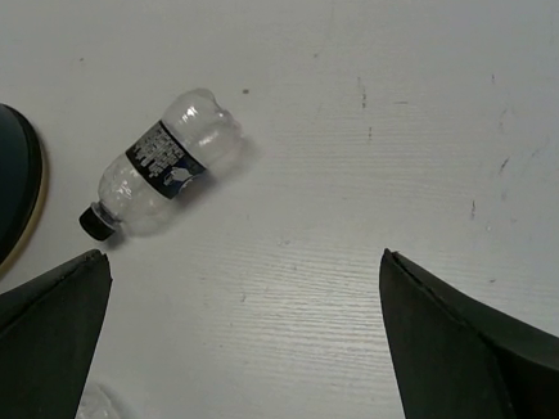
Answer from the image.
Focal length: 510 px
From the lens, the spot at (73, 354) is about 123 mm away.
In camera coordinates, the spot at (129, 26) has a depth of 549 mm.
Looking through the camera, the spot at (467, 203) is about 380 mm away.
